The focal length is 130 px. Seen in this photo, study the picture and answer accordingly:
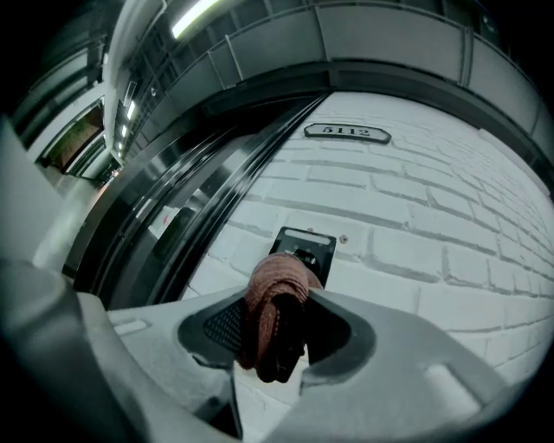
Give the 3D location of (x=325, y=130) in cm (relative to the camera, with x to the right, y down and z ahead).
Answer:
(15.1, -29.2, 35.6)

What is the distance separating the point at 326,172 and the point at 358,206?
3.99 inches

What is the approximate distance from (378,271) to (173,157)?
2347 mm

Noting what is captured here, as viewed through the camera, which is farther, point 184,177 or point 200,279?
point 184,177

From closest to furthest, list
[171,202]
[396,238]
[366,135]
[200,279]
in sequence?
1. [396,238]
2. [200,279]
3. [366,135]
4. [171,202]

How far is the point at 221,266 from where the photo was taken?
187mm

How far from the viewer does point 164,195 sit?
77.8 cm

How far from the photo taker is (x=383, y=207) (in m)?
0.18

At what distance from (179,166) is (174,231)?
1095 mm

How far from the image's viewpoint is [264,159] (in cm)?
30.7

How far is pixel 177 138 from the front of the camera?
1520 millimetres

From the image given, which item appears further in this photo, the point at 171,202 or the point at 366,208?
the point at 171,202

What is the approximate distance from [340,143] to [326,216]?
254 millimetres

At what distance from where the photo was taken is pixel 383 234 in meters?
0.15

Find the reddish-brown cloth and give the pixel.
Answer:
(270, 305)

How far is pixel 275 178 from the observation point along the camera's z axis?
27.4cm

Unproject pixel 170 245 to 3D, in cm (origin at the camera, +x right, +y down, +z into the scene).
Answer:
(-17.8, 4.0, 18.0)

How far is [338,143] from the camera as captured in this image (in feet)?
1.01
